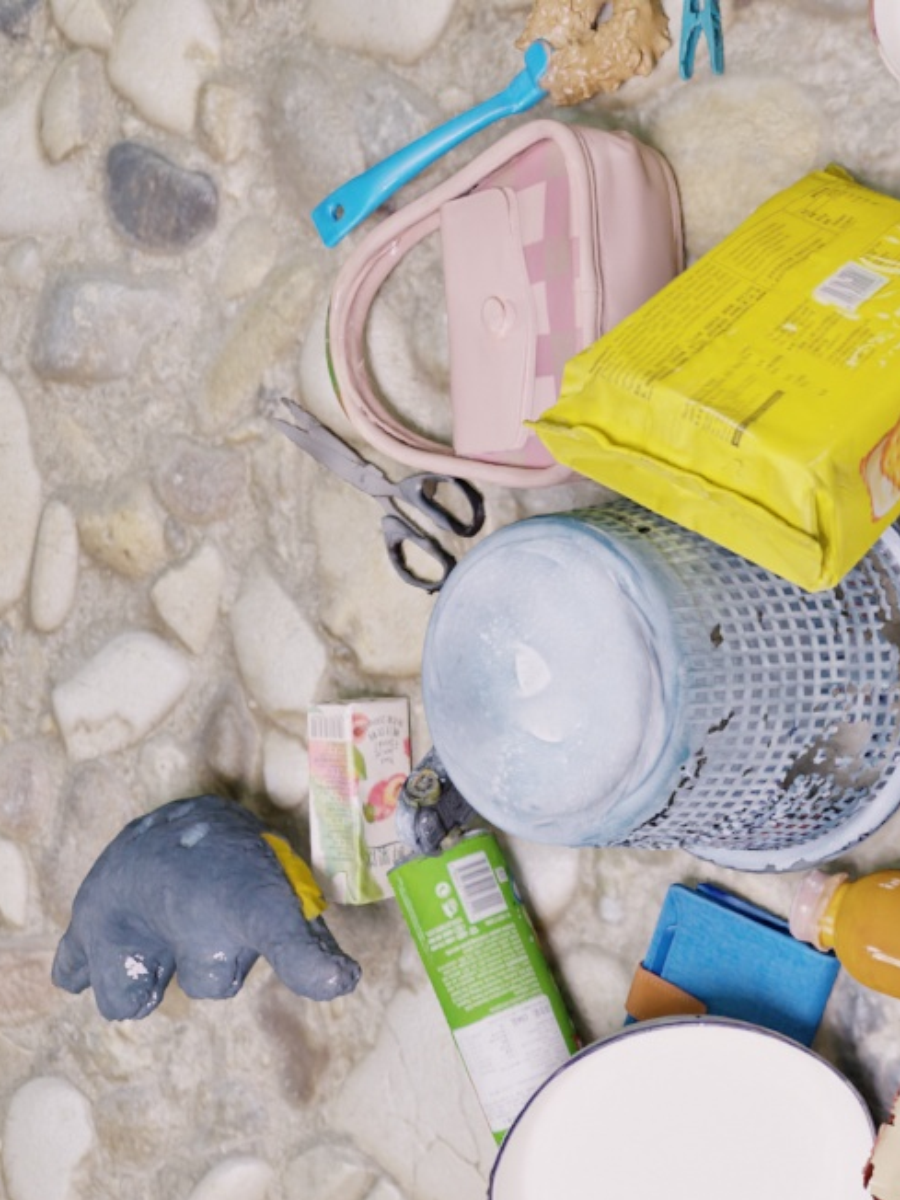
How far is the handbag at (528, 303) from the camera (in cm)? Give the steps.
Edge pixels: (532, 119), (532, 487)
Actual span ≈ 20.8 cm
Span in the image = 487 − 119 = 368 px
Focal length ≈ 1690 px
Distance from the camera = focal length × actual span / span in the image = 1690 × 20.8 / 368 = 95.5 cm
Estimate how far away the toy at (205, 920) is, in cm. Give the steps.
Edge pixels: (51, 966), (360, 966)
Actual span ≈ 19.4 cm
Span in the image = 360 − 51 = 309 px
Distance from the camera = focal length × actual span / span in the image = 1690 × 19.4 / 309 = 106.1 cm
